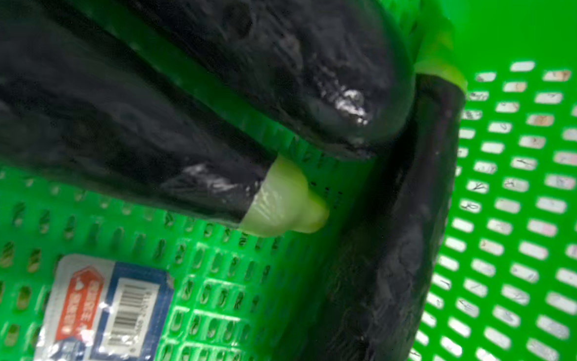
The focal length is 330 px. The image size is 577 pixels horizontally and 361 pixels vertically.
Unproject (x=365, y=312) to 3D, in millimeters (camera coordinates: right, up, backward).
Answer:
(25, -39, -102)

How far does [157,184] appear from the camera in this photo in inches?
3.24

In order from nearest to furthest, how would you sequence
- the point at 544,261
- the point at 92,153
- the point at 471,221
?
the point at 92,153, the point at 544,261, the point at 471,221

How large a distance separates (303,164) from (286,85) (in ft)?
0.144

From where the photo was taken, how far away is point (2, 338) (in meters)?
0.101

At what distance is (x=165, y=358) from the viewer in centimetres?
11.8

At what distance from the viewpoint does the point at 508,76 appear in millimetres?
122

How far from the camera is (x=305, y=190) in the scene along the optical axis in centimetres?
10.2

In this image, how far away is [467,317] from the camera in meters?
0.110

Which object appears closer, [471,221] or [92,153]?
[92,153]

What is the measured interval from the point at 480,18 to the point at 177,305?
5.84 inches

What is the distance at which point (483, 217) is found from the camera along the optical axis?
0.377ft

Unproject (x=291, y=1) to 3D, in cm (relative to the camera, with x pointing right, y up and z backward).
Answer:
(0.1, 3.8, -7.9)

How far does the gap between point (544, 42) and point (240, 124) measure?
0.105 meters

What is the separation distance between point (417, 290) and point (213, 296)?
0.072 meters

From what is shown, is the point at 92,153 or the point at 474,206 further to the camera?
the point at 474,206

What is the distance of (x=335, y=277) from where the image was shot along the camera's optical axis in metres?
0.111

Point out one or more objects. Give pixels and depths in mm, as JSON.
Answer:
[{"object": "eggplants", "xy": [372, 283], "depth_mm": 103}]
